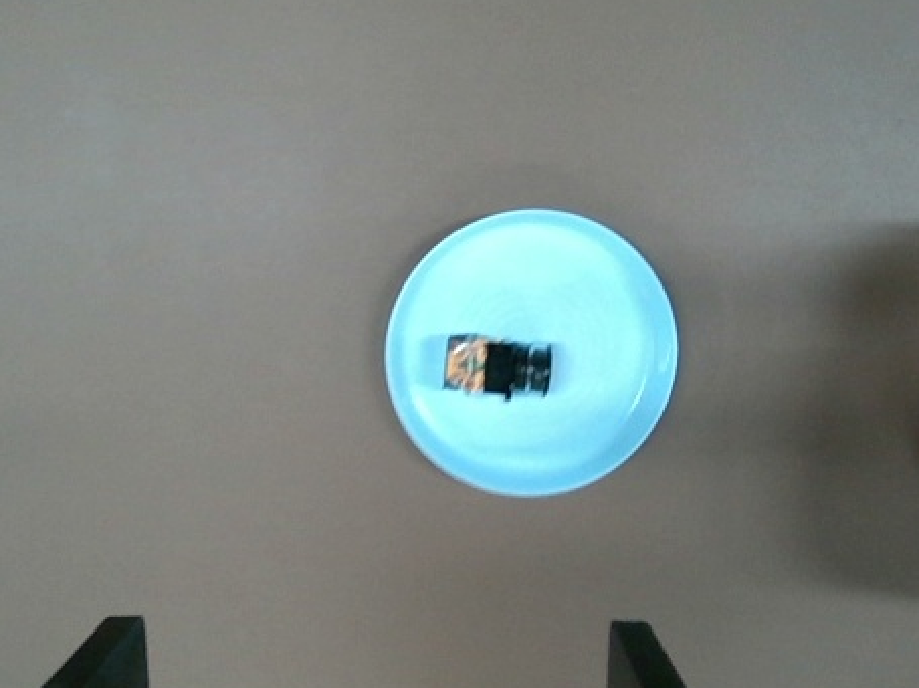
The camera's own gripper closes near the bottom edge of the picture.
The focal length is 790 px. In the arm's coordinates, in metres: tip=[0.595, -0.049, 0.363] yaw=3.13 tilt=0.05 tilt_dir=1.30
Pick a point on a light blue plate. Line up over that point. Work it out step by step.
Light blue plate: at (522, 277)
Going straight down, the gripper lands at: (418, 387)
Error right in the image ~ 0.069 m
Error up in the image ~ 0.071 m
Image right, in the arm's axes = (cos(yaw), sin(yaw)) = (cos(3.13), sin(3.13)) = (-1.000, 0.012)
Image up, in the arm's axes = (-sin(yaw), cos(yaw)) = (-0.012, -1.000)
Move = error right * image right + error up * image up = 0.069 * (-1.000, 0.012) + 0.071 * (-0.012, -1.000) = (-0.070, -0.070) m
New position = tip + move = (0.595, -0.049) + (-0.070, -0.070) = (0.525, -0.119) m
Length of the move = sqrt((-0.070)**2 + (-0.070)**2) = 0.099 m
Lined up before the move (within 0.02 m)? 0.099 >= 0.02, so no
